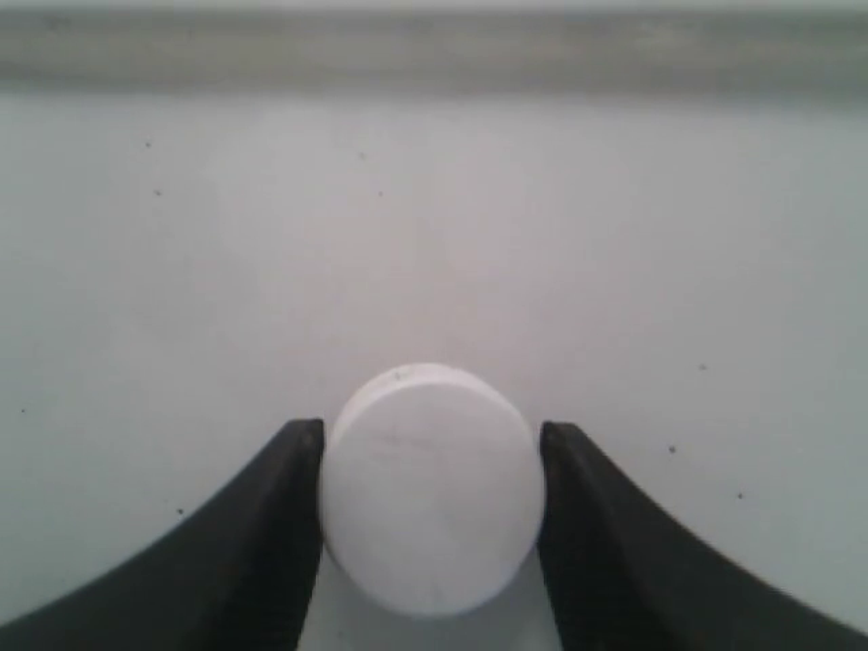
**Given the gripper's current pointing direction, how far ahead of the fingertips is the white tray located at <434, 204>?**
About 39 mm

**how much up/down does the arm need to go, in the gripper's frame, to face the white tray located at <434, 204> straight on**
40 mm up

**Give the distance from the end effector fingertips to the white bottle cap located at <431, 502>.**
About 22 mm

